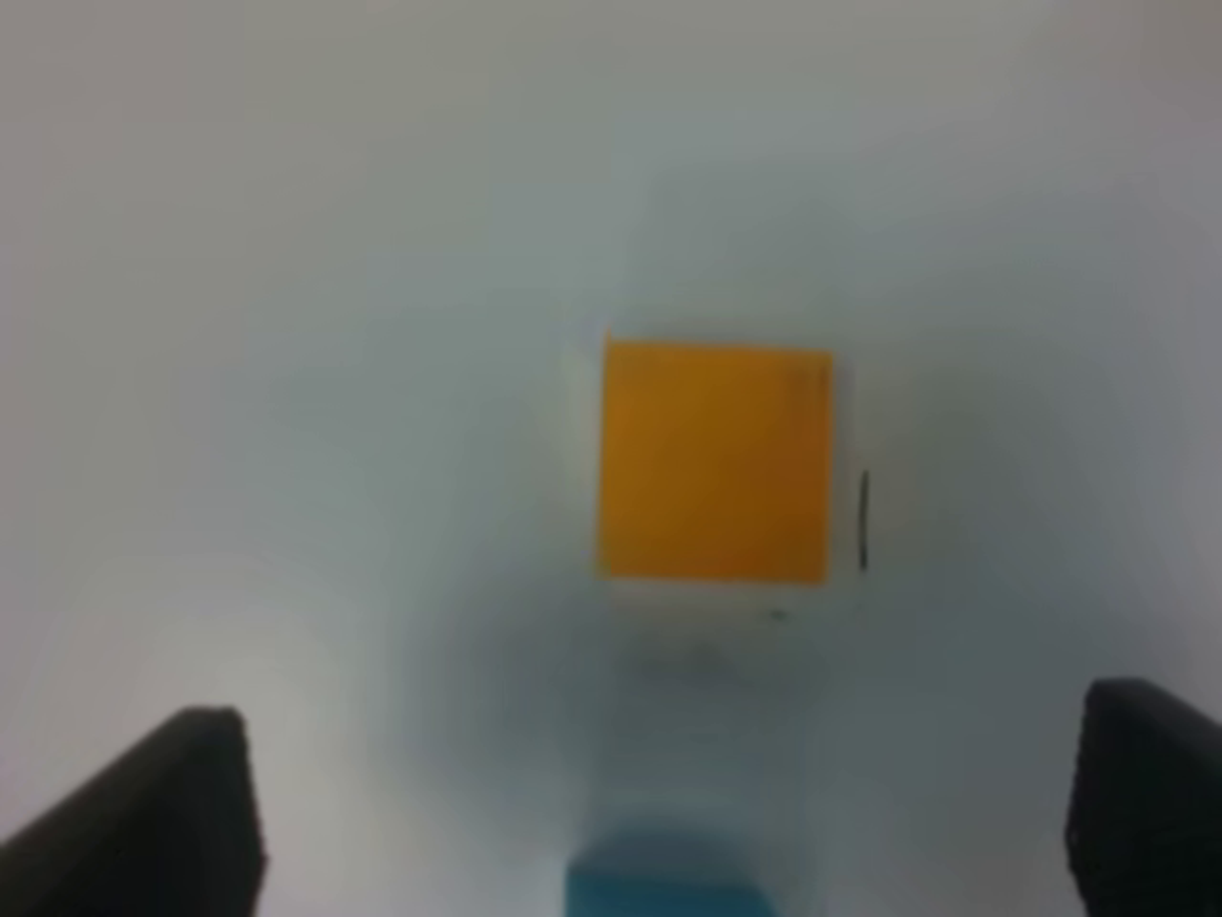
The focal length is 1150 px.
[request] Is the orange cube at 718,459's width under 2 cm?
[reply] No.
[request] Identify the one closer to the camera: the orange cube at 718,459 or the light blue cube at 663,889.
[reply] orange cube
